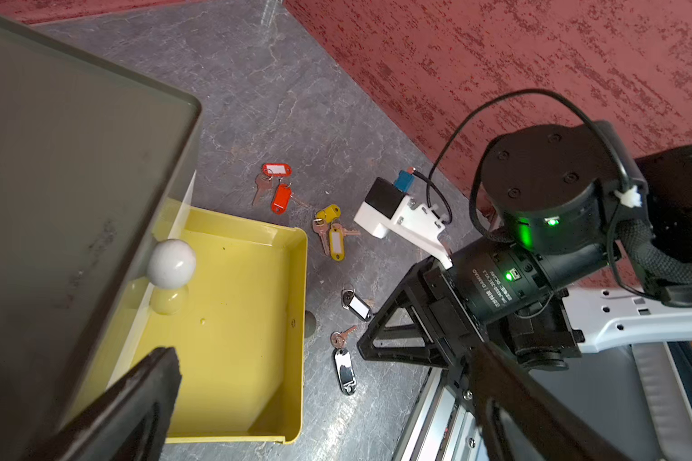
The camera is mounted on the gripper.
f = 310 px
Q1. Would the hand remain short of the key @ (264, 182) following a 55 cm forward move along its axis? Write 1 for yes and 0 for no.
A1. 0

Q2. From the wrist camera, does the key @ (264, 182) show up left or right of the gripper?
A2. left

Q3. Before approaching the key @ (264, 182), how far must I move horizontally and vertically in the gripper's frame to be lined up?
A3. 8.8 cm left and 11.6 cm down

